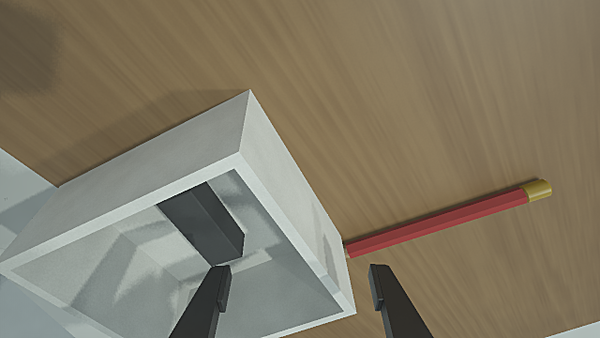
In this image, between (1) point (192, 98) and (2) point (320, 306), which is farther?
(2) point (320, 306)

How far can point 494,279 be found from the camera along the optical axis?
0.827 feet

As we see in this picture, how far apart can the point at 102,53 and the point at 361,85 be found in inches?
4.52

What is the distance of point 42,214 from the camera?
155 millimetres

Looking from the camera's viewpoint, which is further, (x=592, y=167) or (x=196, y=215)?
(x=592, y=167)

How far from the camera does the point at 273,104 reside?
15.8 centimetres

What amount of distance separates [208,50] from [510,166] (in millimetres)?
174

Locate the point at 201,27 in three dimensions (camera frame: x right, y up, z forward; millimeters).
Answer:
(-41, 59, 136)

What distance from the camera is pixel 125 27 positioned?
134 millimetres

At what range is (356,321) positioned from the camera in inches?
10.90

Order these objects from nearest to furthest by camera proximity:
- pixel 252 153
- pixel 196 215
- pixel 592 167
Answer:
pixel 252 153 < pixel 196 215 < pixel 592 167

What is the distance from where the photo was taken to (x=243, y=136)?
0.389ft

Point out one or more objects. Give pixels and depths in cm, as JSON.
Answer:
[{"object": "bin", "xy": [156, 260], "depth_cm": 21.4}, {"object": "pencil", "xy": [449, 218], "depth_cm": 19.8}, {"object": "block", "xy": [205, 223], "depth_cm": 17.1}]

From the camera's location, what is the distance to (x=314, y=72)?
150mm

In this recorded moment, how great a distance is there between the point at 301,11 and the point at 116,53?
0.081m

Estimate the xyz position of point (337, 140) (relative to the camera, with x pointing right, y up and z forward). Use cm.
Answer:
(1.9, 1.5, 17.1)

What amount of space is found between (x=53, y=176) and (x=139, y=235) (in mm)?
55

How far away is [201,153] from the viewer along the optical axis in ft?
0.401
